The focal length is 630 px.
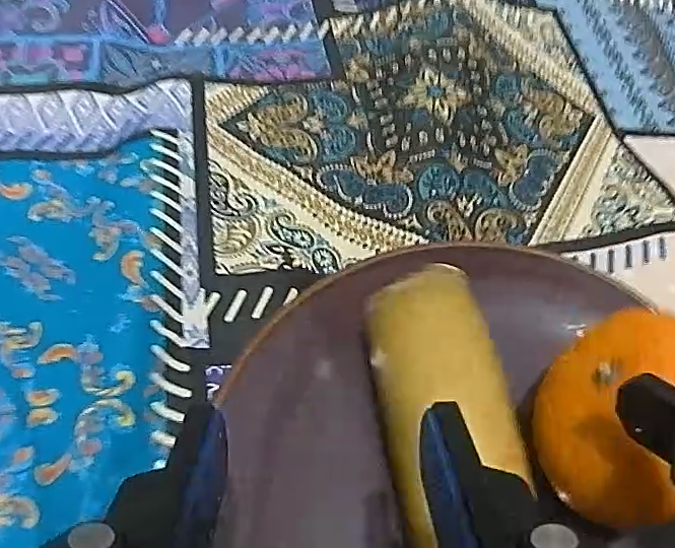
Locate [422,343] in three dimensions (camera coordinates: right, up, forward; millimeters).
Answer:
(26, -21, 191)

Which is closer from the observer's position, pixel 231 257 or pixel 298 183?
pixel 231 257

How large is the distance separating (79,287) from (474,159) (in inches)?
7.19

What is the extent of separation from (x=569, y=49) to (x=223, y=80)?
214mm

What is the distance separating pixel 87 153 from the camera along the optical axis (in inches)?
10.38

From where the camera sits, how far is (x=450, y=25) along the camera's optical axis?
31.9 centimetres

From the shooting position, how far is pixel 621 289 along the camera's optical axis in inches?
8.69

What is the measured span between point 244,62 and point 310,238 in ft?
0.404

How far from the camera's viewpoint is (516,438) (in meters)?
0.177

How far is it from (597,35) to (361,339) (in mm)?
292

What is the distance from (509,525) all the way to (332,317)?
129mm

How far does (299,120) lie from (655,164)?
0.195 metres

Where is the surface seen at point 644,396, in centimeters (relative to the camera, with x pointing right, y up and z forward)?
(7.2, -2.9, 13.2)

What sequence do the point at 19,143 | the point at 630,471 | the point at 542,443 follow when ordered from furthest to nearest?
1. the point at 19,143
2. the point at 542,443
3. the point at 630,471

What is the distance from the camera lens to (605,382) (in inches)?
6.75

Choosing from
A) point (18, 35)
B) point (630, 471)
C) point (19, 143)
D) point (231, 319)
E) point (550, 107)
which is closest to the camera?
point (630, 471)

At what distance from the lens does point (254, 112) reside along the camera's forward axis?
11.68 inches

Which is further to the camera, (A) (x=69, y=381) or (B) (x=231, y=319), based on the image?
(B) (x=231, y=319)

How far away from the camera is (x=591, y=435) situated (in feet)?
0.548

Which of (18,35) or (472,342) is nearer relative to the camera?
(472,342)

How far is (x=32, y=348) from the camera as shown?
198 millimetres

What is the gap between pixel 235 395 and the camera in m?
0.186

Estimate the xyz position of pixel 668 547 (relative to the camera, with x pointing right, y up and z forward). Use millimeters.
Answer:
(112, -93, 176)
